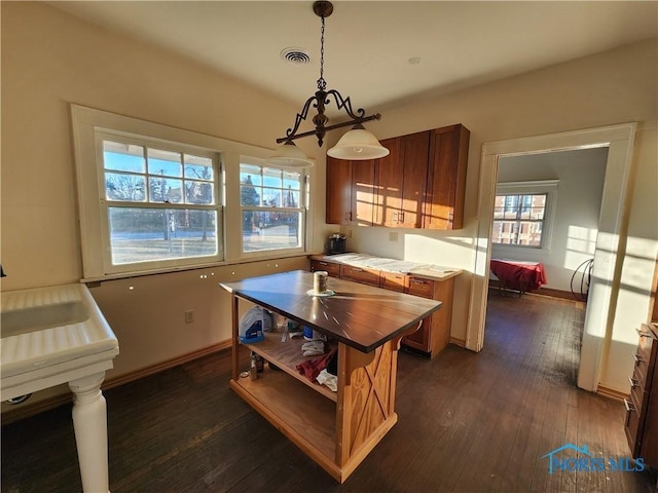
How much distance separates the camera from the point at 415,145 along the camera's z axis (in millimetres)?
2967

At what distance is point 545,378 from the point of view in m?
2.48

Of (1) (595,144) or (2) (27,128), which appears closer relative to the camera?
(2) (27,128)

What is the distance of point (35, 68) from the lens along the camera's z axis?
1.81 metres

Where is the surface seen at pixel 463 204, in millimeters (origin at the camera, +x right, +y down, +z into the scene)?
(1415, -439, 2926)

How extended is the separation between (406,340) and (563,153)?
4.88 meters

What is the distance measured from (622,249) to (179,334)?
12.5ft

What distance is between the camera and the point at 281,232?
347cm

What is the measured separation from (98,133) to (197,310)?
1.68 meters

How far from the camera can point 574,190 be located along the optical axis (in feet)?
16.3

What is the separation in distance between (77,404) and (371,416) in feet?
4.83

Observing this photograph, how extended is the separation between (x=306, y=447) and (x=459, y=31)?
9.67ft

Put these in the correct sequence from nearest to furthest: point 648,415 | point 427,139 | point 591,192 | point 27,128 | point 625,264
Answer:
point 648,415 < point 27,128 < point 625,264 < point 427,139 < point 591,192

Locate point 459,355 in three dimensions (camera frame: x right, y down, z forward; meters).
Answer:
(1.35, 1.14, 2.88)

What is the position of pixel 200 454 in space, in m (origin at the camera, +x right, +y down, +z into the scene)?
(-0.76, 1.24, 1.65)

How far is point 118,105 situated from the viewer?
7.00 ft

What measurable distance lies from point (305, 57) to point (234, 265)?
2.06 metres

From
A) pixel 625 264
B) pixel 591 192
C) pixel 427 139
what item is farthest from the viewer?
pixel 591 192

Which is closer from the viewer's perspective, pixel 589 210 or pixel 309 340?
pixel 309 340

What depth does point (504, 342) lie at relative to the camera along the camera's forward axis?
3.18 m

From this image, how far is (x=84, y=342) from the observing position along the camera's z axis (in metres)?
1.10

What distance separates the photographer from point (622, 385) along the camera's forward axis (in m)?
2.22

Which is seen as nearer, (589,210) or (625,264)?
(625,264)
